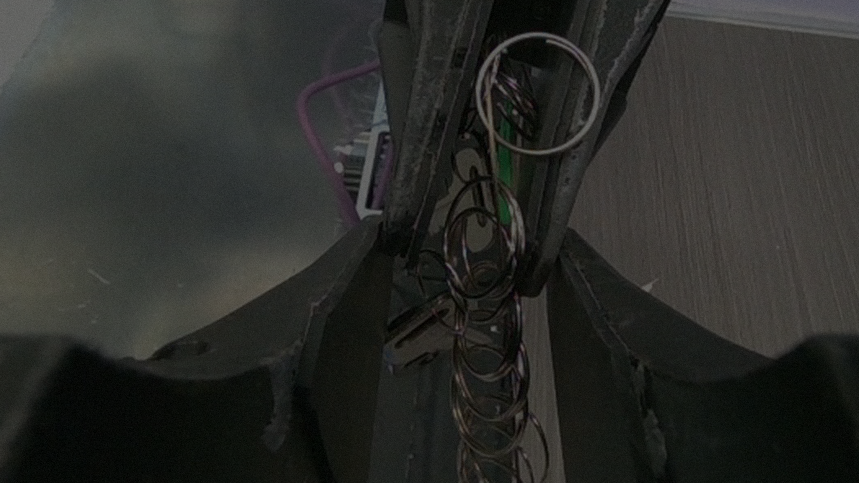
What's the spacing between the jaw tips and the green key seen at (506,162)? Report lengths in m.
0.032 m
